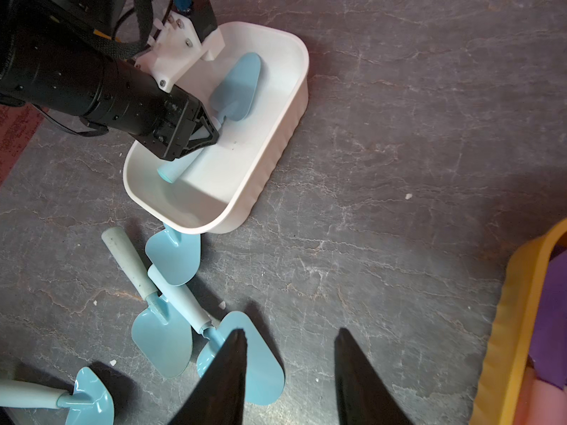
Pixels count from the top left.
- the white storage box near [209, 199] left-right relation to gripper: Left.
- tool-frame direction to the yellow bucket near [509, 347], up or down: Down.
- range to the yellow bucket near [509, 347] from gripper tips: 18 centimetres.
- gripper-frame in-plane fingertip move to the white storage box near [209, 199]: 11 centimetres left, then 5 centimetres down.
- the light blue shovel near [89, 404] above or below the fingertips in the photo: Below.
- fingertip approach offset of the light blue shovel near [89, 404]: 9 centimetres.
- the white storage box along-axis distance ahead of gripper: 23 centimetres.
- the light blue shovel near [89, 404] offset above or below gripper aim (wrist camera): 24 centimetres down.
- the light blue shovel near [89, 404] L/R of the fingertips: Left.
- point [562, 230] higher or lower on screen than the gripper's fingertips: Higher.
